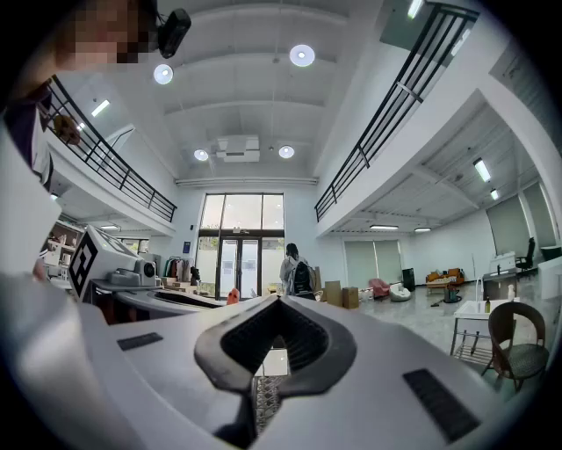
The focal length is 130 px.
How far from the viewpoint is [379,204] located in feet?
9.073

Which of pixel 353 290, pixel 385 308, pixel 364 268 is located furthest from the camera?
pixel 364 268

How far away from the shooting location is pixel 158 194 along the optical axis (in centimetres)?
374.2

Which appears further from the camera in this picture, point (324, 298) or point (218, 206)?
point (218, 206)

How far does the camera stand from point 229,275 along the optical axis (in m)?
4.474

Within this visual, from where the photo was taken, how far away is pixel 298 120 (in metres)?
3.611

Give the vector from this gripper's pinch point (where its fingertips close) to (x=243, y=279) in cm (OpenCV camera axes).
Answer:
(-129.6, 169.1, 438.3)

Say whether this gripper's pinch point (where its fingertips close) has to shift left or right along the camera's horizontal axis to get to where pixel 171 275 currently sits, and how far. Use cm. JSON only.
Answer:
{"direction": "left", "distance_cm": 355.7}

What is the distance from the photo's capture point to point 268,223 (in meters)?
5.091

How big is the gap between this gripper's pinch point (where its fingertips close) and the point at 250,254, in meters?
4.857

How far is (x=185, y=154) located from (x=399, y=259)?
35.092 ft

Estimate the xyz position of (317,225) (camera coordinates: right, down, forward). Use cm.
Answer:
(136.6, -20.3, 476.3)

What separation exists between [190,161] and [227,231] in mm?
3701

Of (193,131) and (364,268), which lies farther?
(364,268)

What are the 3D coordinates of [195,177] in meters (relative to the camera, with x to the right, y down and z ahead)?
(-3.693, -2.350, 4.974)

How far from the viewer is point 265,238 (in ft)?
16.258

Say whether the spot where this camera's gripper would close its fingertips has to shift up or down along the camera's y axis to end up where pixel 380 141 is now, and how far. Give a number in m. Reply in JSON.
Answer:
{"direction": "up", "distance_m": 1.704}

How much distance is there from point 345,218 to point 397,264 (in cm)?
470.1

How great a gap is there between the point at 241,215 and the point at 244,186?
4.174 ft

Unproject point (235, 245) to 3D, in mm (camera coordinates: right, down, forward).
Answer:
(-1661, 548, 4801)

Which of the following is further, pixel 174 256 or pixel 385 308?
pixel 174 256

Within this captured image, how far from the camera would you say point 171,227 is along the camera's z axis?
14.135 feet

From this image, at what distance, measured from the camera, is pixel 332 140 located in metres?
3.402

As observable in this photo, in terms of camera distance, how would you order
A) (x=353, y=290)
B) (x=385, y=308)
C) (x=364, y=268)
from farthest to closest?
(x=364, y=268)
(x=353, y=290)
(x=385, y=308)

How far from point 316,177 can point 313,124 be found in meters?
1.988

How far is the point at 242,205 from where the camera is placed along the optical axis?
5.251 metres

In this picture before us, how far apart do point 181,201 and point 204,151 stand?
2467 millimetres
